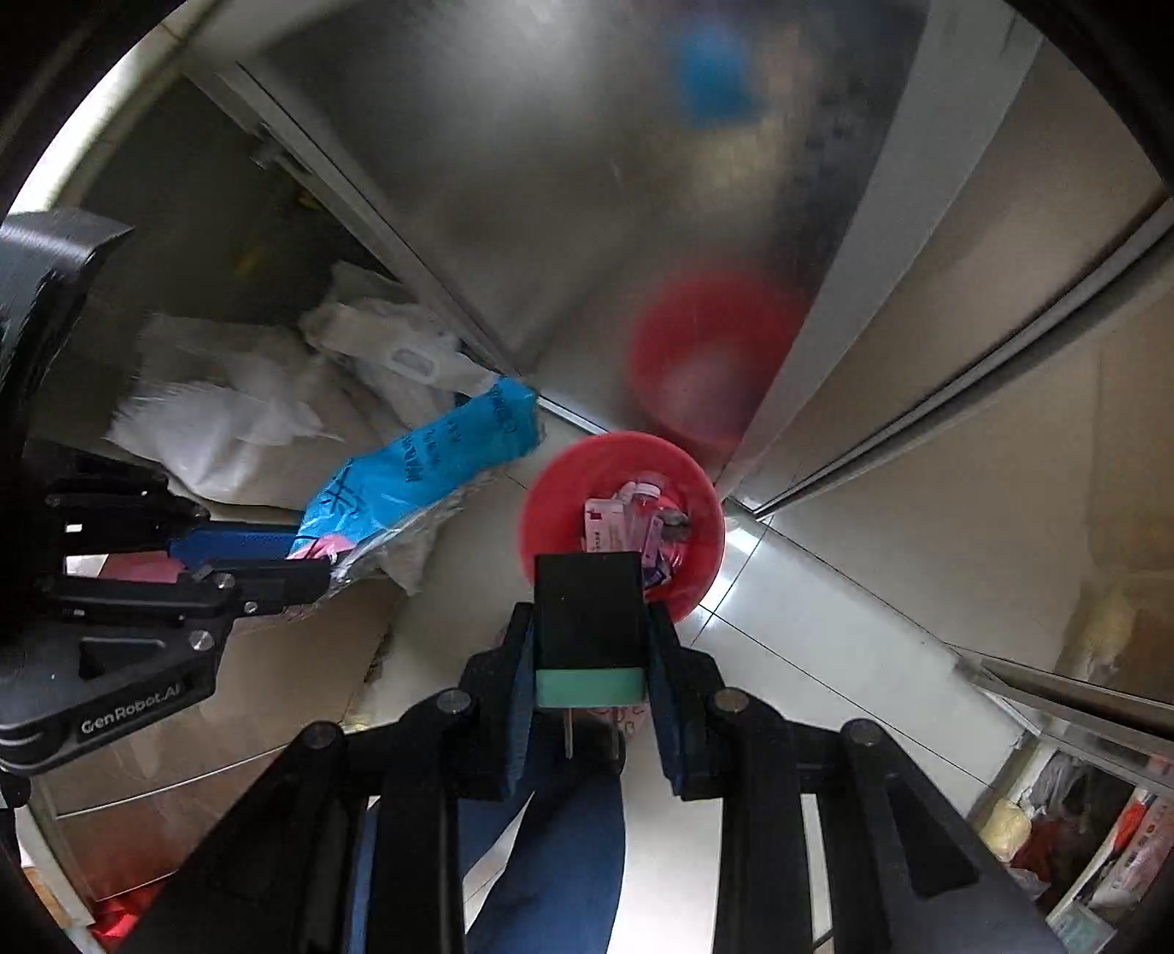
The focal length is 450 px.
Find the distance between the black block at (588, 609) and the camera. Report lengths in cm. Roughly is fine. 10 cm, roughly.
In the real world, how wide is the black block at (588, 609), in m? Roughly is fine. Approximately 0.03 m.
